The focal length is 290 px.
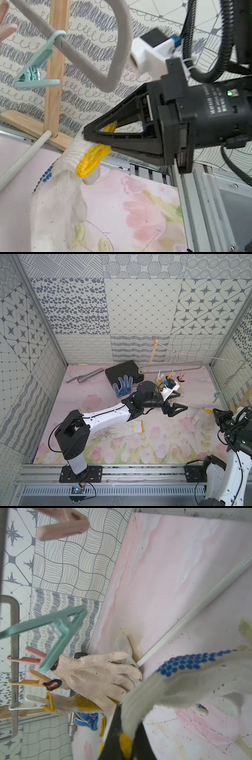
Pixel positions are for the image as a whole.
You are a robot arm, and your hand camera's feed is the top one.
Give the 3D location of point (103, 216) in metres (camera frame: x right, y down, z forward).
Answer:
(-0.040, 0.133, 0.470)

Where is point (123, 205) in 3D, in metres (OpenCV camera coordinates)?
(-0.007, 0.123, 0.501)

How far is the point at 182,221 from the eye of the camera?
520mm

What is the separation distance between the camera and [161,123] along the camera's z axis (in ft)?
0.777

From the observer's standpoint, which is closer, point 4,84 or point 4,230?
point 4,230

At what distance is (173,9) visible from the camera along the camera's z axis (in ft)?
1.552

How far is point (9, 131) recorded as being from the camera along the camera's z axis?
1.830ft

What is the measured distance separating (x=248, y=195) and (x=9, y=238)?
46.9cm

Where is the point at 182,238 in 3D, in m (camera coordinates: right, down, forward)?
(0.087, 0.167, 0.493)

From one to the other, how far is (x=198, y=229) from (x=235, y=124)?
12.02 inches

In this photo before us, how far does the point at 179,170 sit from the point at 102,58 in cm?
28.6

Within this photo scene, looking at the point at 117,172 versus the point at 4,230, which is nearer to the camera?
the point at 4,230

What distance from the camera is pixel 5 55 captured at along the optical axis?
52.4cm

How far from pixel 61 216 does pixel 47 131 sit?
270mm

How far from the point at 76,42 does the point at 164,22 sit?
156 millimetres

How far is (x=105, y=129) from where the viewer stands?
0.291 metres

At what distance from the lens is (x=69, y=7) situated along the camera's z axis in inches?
15.82

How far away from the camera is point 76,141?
28.9 centimetres

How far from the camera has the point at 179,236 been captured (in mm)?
493

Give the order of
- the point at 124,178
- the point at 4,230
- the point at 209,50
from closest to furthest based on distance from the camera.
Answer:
the point at 4,230 < the point at 209,50 < the point at 124,178

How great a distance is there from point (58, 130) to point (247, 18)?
409mm

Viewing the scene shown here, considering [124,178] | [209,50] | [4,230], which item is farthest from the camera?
[124,178]
